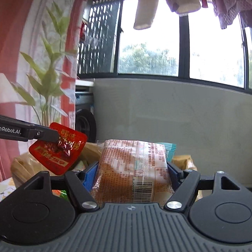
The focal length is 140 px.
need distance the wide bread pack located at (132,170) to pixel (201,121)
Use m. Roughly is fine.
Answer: around 1.3 meters
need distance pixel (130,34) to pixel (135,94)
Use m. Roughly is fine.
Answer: around 0.7 meters
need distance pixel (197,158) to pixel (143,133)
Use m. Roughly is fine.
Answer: around 0.6 meters
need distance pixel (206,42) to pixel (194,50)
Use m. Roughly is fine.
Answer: around 0.2 meters
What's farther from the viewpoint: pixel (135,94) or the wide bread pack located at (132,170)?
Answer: pixel (135,94)
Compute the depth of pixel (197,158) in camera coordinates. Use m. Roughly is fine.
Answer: around 1.3 meters
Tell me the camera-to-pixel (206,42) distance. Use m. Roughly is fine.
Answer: around 1.2 meters
